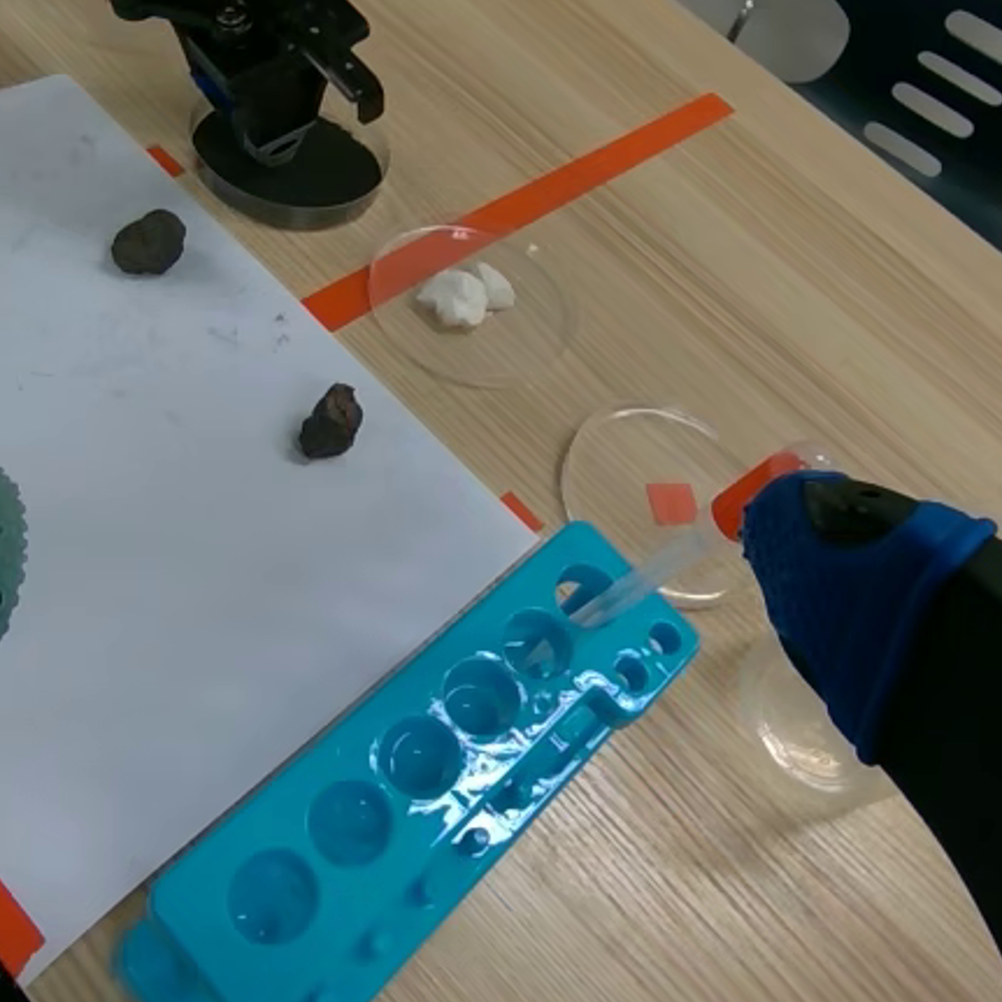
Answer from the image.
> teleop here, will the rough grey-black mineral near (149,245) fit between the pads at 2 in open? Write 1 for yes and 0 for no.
1
